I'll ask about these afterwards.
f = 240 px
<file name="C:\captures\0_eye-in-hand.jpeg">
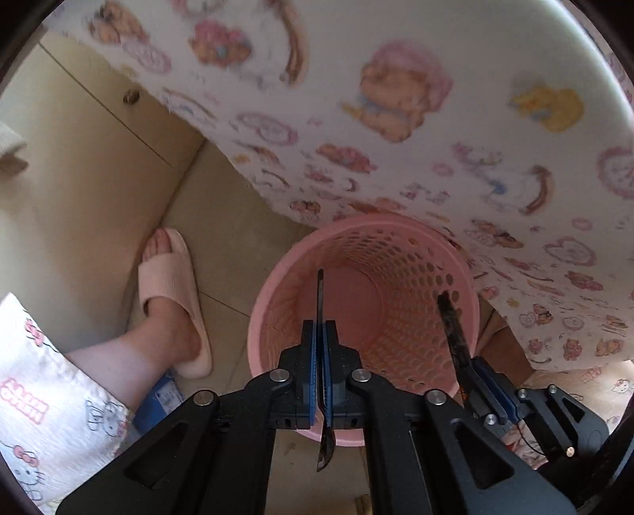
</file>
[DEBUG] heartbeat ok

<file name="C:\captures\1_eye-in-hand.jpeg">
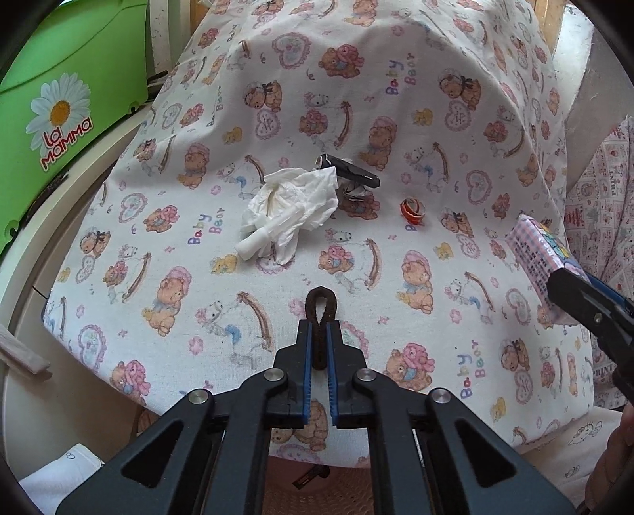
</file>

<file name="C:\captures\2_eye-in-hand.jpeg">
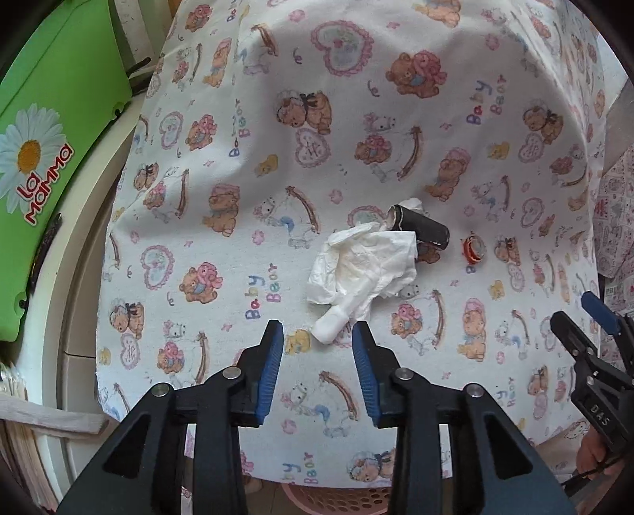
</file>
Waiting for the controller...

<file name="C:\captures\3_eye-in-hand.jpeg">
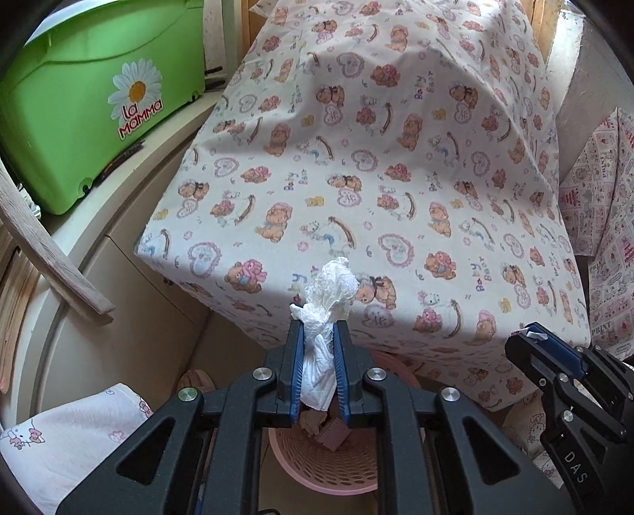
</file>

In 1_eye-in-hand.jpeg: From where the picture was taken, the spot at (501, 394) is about 4.4 in away.
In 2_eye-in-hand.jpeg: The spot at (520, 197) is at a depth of 5.7 in.
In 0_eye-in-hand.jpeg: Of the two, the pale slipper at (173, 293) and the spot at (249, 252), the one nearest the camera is the pale slipper at (173, 293).
